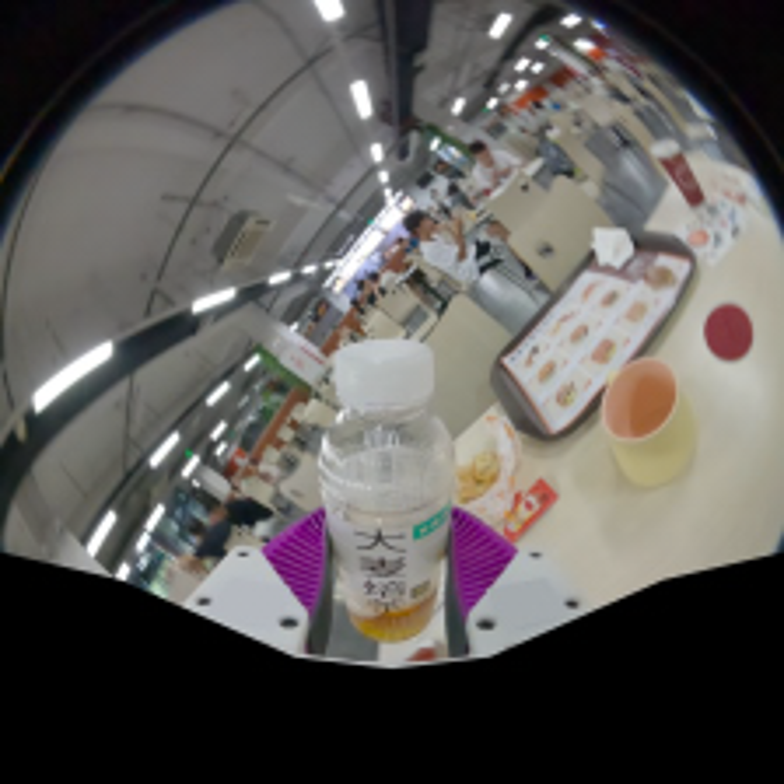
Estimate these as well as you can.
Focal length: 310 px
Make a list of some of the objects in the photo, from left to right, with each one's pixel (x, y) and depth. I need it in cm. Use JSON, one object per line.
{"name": "food in paper wrapper", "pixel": [502, 463], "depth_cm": 38.3}
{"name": "brown serving tray", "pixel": [512, 400], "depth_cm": 46.5}
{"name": "red sauce packet", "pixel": [530, 505], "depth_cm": 33.0}
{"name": "crumpled white napkin", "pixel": [610, 246], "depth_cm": 41.7}

